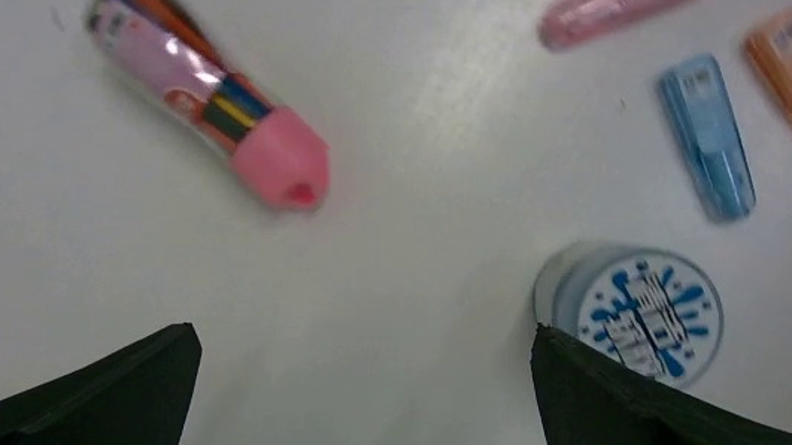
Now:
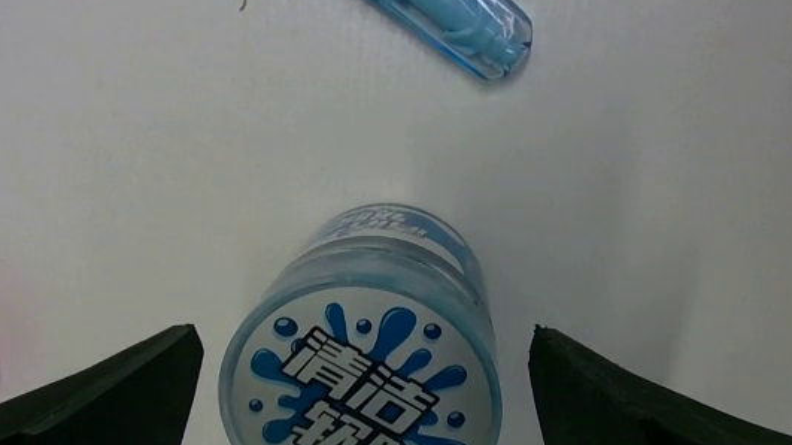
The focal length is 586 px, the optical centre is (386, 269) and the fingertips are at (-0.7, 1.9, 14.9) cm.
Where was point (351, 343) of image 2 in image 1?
[666, 290]
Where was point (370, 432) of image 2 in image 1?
[644, 339]
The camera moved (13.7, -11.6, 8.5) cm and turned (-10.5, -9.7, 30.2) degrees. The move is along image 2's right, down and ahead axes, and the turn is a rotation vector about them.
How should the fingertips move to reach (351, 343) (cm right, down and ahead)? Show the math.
Match in image 1: (666, 290)
Lens distortion: small
Without the rotation = (666, 290) rotated by (10.5, 9.7, -30.2) degrees = (746, -10)
Parallax in x = 746 - 351 = 395 px
Pixels from centre = 746 - 386 = 360 px
Depth = (focal length * move right - pixels from centre * move ahead) / parallax = (586 * 13.7 - 360 * 8.5) / 395 = (8028.2 - 3060) / 395 = 4968.2 / 395 = 12.6 cm
Right of the camera = (x - centre x) * depth / focal length = (351 - 386) * 12.6 / 586 = -0.8 cm
Down from the camera = (y - centre y) * depth / focal length = (343 - 269) * 12.6 / 586 = 1.6 cm
From the fingertips = (right, down, depth) - fingertips = (-0.8, 1.6, 12.6) - (-0.7, 1.9, 14.9) = (-0.1, -0.3, -2.3) cm
Between the fingers? no
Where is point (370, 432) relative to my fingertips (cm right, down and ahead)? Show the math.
Match in image 1: (644, 339)
Lens distortion: small
Without the rotation = (644, 339) rotated by (10.5, 9.7, -30.2) degrees = (746, 54)
Parallax in y = 54 - 432 = -378 px
Pixels from centre = 54 - 269 = -215 px
Depth = (focal length * move down - pixels from centre * move ahead) / parallax = (586 * (-11.6) - (-215) * 8.5) / (-378) = (-6797.6 - (-1827.5)) / (-378) = -4970.1 / (-378) = 13.1 cm
Right of the camera = (x - centre x) * depth / focal length = (370 - 386) * 13.1 / 586 = -0.4 cm
Down from the camera = (y - centre y) * depth / focal length = (432 - 269) * 13.1 / 586 = 3.6 cm
From the fingertips = (right, down, depth) - fingertips = (-0.4, 3.6, 13.1) - (-0.7, 1.9, 14.9) = (0.3, 1.7, -1.8) cm
Between the fingers? maybe
